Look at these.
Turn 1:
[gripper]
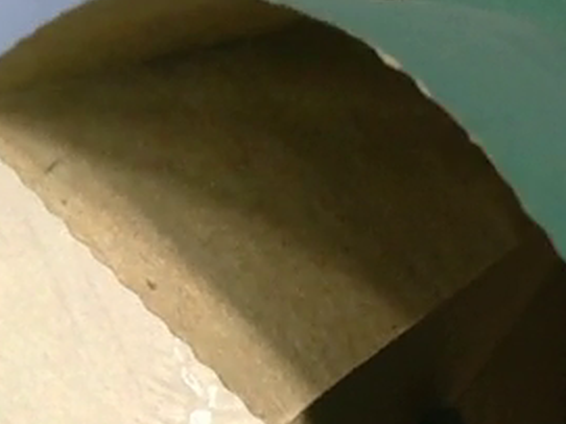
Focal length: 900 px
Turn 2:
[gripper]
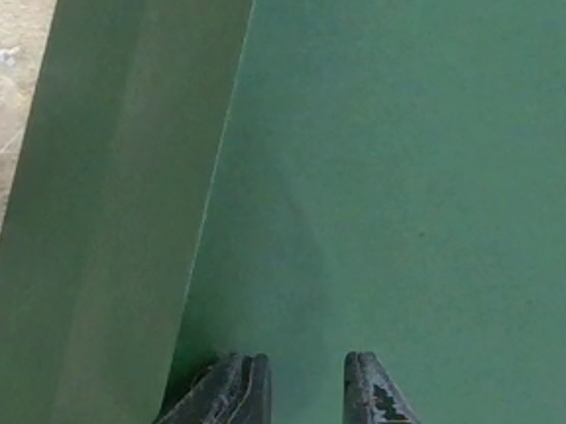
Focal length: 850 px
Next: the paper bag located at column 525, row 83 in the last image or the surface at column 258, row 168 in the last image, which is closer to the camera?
The surface at column 258, row 168 in the last image.

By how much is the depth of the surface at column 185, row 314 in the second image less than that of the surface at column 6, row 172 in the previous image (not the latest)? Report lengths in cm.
30 cm.

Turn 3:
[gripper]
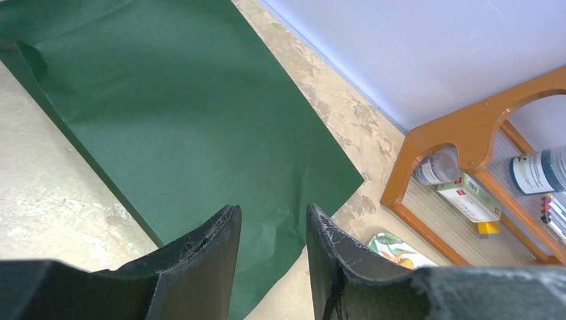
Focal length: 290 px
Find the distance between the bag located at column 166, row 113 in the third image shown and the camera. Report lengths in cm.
30 cm.

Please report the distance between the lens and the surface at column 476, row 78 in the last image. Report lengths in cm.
45 cm.

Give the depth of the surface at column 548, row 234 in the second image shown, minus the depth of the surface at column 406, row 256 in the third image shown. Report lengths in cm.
-29 cm.

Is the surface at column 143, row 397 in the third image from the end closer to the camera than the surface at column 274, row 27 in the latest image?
Yes.

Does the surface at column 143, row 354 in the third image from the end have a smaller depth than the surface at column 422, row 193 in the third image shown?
Yes.

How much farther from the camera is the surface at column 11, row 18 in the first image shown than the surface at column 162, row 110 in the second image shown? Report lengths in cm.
34 cm.

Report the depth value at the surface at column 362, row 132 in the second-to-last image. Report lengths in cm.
16 cm.

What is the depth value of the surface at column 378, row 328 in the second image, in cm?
17 cm.

